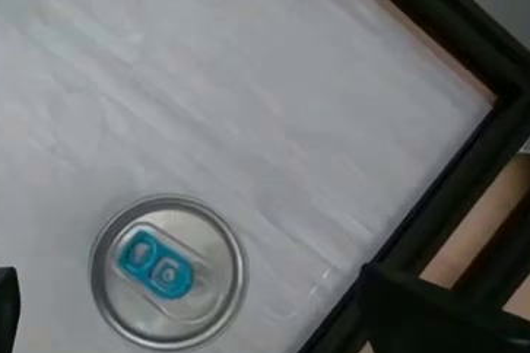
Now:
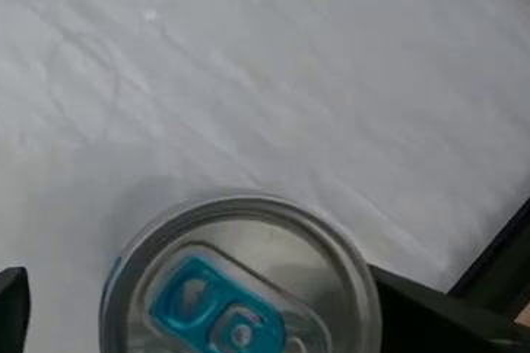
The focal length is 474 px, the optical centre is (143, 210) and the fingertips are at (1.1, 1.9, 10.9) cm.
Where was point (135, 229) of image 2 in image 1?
[106, 220]
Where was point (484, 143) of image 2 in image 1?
[381, 161]
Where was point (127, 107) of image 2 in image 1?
[111, 139]
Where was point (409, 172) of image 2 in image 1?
[325, 183]
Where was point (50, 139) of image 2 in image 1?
[51, 164]
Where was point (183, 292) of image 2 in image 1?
[136, 250]
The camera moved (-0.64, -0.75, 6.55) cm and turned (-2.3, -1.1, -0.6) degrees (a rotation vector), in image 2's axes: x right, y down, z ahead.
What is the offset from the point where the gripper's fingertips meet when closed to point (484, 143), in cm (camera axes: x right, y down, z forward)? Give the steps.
Match in image 1: (381, 161)
Lens distortion: small
Without the rotation = (381, 161) rotated by (2.3, 1.1, 0.6) degrees = (394, 144)
Shift in x = 394 − 484 = -90 px
Pixels from centre = 394 − 143 = 251 px
Depth = (focal length × move right − pixels from centre × move ahead) / shift = (474 × (-0.64) − 251 × 6.55) / (-90) = (-303.36 − 1644.05) / (-90) = -1947.41 / (-90) = 21.6 cm
Right of the camera ≈ 15.7 cm
Down from the camera ≈ -3.1 cm
From the fingertips = (right, down, depth) − fingertips = (15.7, -3.1, 21.6) − (1.1, 1.9, 10.9) = (14.6, -5.0, 10.7) cm
Between the fingers? no
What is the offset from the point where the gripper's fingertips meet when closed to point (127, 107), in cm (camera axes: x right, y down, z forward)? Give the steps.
Match in image 1: (111, 139)
Lens distortion: small, but the shift is too small to rely on once the turn is undone
Depth by eye ≈ 20.8 cm
Right of the camera = (x − centre x) × depth / focal length = (127 − 143) × 20.8 / 474 = -0.7 cm
Down from the camera = (y − centre y) × depth / focal length = (107 − 210) × 20.8 / 474 = -4.5 cm
From the fingertips = (right, down, depth) − fingertips = (-0.7, -4.5, 20.8) − (1.1, 1.9, 10.9) = (-1.8, -6.4, 9.9) cm
Between the fingers? no
